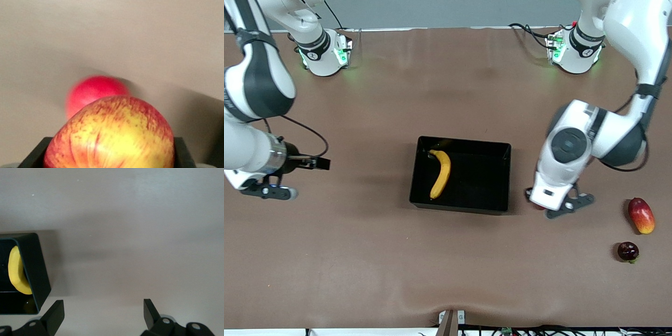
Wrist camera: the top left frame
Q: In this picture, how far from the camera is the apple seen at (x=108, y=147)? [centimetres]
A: 11 cm.
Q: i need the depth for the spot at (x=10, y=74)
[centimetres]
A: 36 cm.
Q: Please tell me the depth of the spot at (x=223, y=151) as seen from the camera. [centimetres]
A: 28 cm.
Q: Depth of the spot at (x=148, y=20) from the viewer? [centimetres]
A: 30 cm.
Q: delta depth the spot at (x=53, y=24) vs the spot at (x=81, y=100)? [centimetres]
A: 6 cm.
